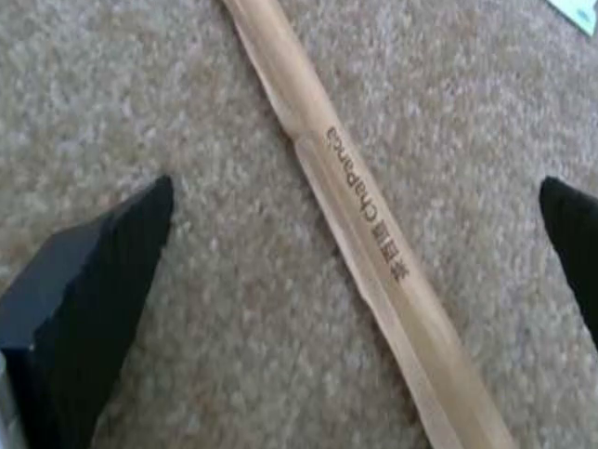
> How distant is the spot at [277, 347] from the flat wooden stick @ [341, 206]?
0.044 metres
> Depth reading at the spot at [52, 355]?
0.078 metres
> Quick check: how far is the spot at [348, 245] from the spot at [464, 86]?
0.110 metres
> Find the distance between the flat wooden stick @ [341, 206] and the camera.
0.165 metres
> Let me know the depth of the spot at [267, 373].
0.149 metres
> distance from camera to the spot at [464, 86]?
0.227 metres
